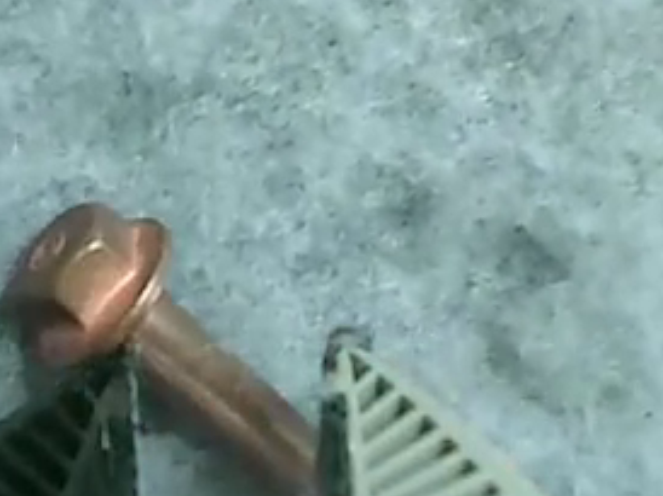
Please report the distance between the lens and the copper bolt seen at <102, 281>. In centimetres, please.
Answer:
12 centimetres or so.
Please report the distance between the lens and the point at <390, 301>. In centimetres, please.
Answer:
15 centimetres or so.
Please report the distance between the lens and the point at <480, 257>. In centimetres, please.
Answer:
15 centimetres or so.
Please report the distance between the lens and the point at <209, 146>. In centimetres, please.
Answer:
13 centimetres or so.
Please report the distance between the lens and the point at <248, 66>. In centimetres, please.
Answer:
13 centimetres or so.
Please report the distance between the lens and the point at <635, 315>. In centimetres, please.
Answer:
17 centimetres or so.
